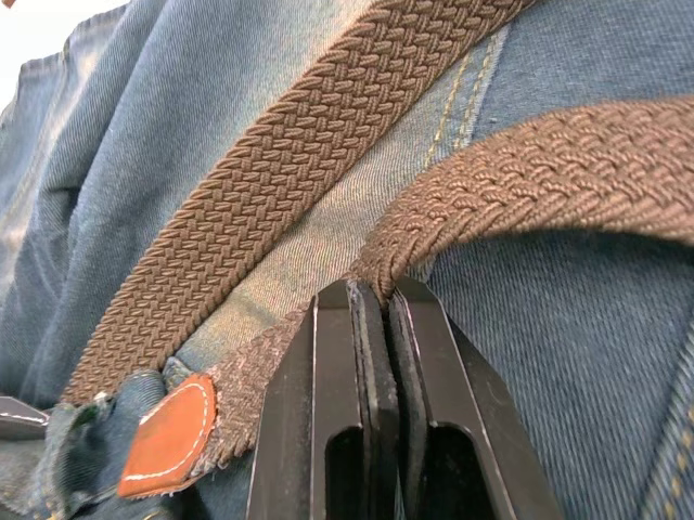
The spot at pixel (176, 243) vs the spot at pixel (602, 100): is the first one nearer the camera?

No

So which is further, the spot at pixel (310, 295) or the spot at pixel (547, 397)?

Checking the spot at pixel (310, 295) against the spot at pixel (547, 397), the farther from the camera turns out to be the spot at pixel (310, 295).

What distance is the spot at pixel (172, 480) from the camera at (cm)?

The depth of the spot at pixel (172, 480) is 10.1 centimeters.

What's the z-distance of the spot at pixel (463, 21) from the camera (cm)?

From where the picture was taken, the spot at pixel (463, 21) is about 10.8 centimeters away.

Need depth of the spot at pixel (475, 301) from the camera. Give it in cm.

The scene depth at the spot at pixel (475, 301) is 9.2 centimeters.

